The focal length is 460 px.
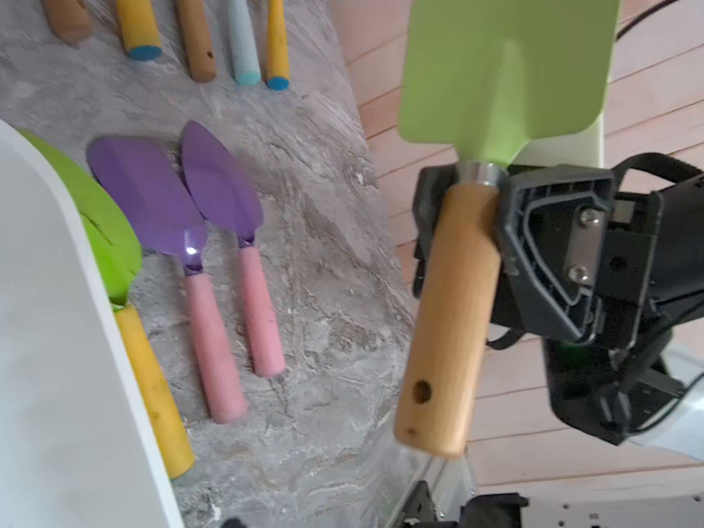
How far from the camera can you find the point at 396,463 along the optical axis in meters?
0.567

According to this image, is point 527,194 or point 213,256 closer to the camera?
point 527,194

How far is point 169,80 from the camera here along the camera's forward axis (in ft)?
1.238

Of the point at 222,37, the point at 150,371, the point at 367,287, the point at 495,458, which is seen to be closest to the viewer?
the point at 150,371

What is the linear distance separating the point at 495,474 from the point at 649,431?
1.837 ft

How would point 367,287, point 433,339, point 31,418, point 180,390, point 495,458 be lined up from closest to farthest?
point 433,339
point 31,418
point 180,390
point 367,287
point 495,458

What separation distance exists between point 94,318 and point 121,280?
69 millimetres

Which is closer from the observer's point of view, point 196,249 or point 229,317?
point 196,249

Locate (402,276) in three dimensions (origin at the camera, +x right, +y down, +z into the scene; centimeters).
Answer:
(7.9, 1.9, 73.2)

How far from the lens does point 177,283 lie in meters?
0.336

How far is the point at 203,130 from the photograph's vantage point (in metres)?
0.392

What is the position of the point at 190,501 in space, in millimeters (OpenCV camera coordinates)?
(-105, 145, 301)

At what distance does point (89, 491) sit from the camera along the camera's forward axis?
21.6cm

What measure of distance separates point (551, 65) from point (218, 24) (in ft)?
1.267

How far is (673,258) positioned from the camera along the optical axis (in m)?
0.235

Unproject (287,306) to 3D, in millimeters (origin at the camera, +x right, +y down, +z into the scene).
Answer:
(-62, 39, 447)

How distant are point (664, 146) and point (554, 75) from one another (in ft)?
1.962

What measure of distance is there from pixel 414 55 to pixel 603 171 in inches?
3.34

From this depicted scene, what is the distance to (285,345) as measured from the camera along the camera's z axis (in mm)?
429

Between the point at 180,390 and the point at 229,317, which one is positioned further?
the point at 229,317

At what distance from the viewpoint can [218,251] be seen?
0.381 meters

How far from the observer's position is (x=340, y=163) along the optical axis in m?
0.633

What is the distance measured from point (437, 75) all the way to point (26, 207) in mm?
177
